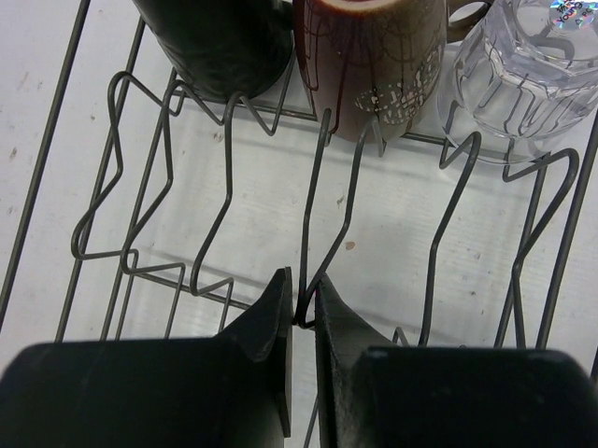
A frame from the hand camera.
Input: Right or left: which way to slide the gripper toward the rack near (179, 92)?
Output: Left for the rack near (179, 92).
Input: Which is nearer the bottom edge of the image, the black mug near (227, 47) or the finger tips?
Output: The finger tips are nearer the bottom of the image than the black mug near (227, 47).
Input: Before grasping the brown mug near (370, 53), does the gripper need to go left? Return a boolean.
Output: false
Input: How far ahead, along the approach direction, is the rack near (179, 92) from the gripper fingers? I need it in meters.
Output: About 0.140 meters.
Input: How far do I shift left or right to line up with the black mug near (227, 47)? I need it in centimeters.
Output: Just about 3.6 centimeters to the left.
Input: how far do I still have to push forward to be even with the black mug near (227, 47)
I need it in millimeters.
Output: About 97 millimeters, forward only.
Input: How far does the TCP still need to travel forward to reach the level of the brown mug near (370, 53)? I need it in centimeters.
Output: 5.3 centimeters along the approach axis.
